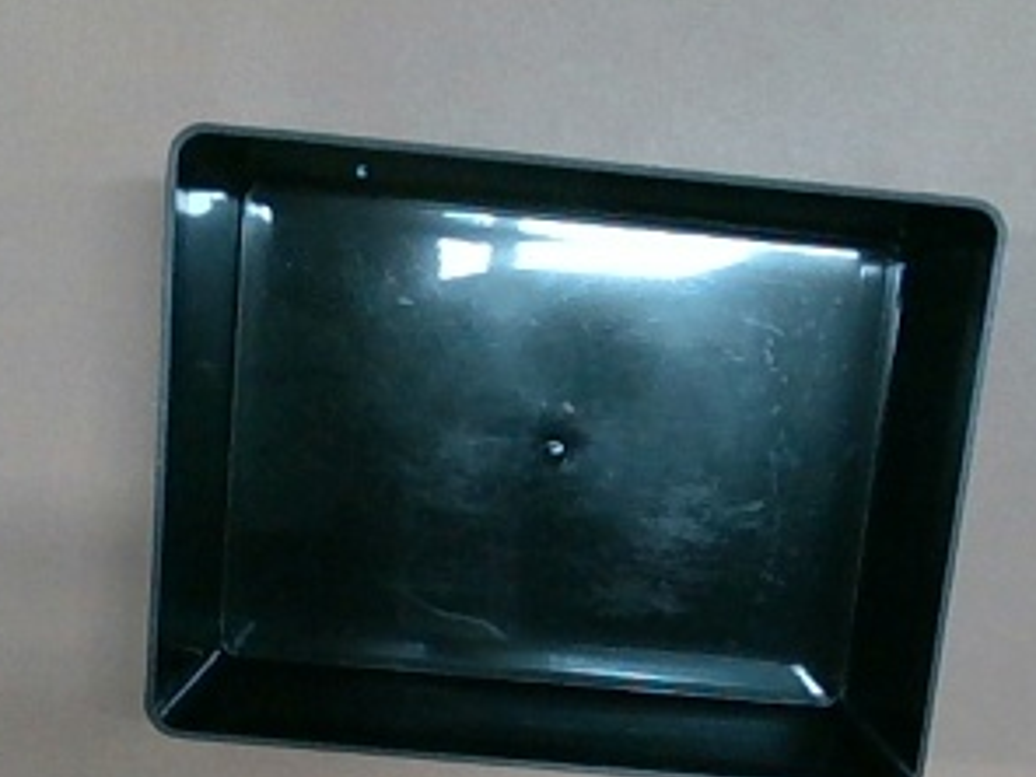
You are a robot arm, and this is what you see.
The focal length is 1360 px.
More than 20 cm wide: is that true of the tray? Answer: yes
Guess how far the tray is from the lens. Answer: It's about 63.8 cm away.
